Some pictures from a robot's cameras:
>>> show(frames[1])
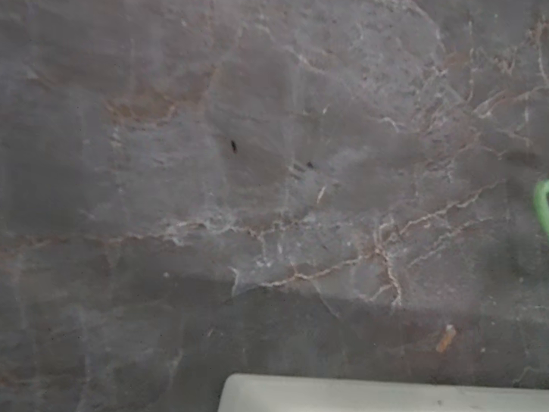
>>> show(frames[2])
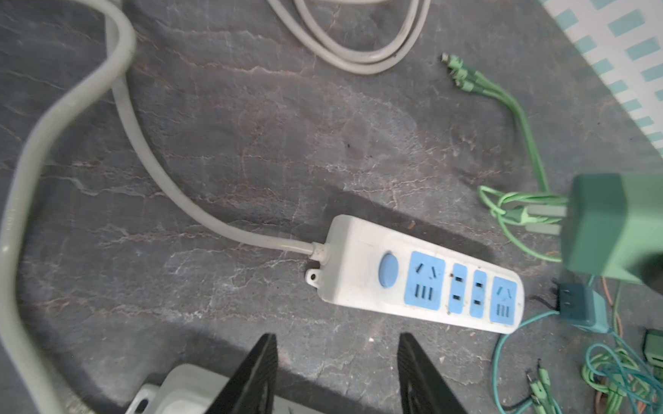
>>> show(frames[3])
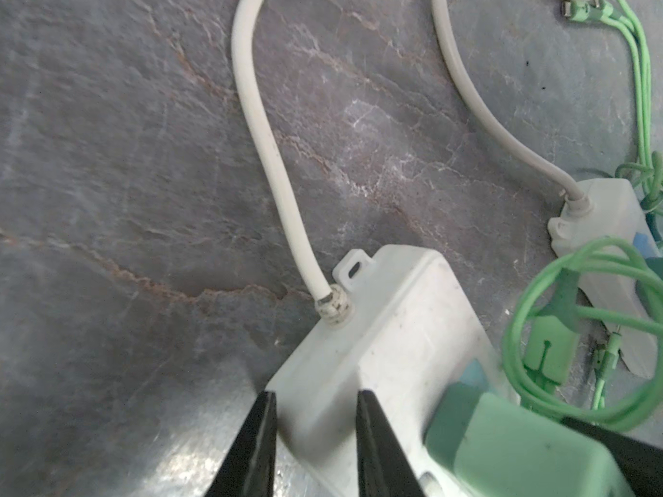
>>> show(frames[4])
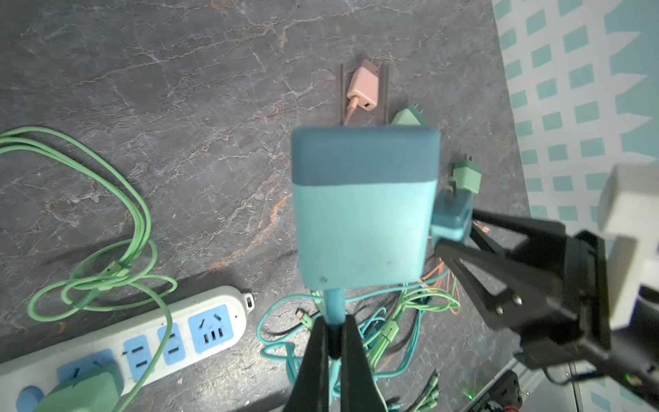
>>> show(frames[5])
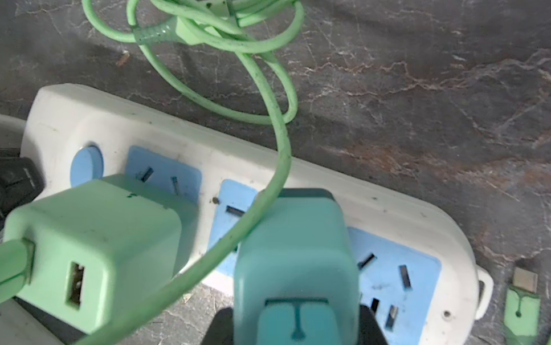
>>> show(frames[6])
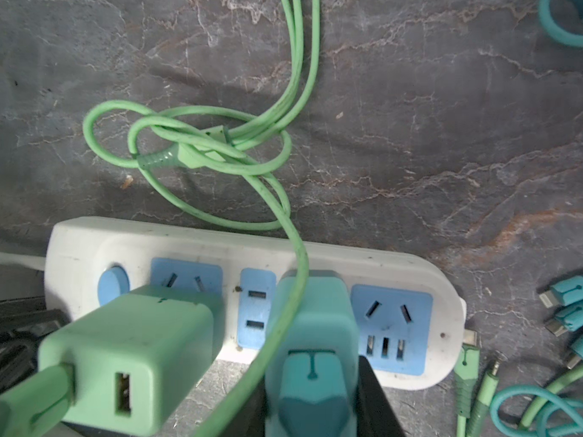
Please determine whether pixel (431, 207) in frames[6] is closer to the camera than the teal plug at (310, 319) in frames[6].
No.
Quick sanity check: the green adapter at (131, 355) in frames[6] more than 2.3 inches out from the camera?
Yes.
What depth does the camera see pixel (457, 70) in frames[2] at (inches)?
9.7 inches from the camera.
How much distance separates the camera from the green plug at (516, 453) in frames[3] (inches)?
Roughly 3.8 inches from the viewpoint.
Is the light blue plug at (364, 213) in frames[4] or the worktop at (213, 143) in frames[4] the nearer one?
It looks like the light blue plug is nearer.
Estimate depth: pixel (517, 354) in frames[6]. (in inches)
It's roughly 5.4 inches from the lens.
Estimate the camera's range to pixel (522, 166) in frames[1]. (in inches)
Around 6.5 inches.
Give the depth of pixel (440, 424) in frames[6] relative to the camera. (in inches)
Pixel (440, 424) in frames[6] sits about 5.8 inches away.
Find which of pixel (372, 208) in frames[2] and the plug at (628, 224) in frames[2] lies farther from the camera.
pixel (372, 208) in frames[2]
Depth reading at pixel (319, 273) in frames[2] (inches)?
The camera is 6.6 inches from pixel (319, 273) in frames[2].
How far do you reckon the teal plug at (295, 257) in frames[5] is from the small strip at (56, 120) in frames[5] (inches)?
About 5.2 inches.
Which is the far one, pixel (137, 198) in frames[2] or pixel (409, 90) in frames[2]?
Pixel (409, 90) in frames[2], I'd say.
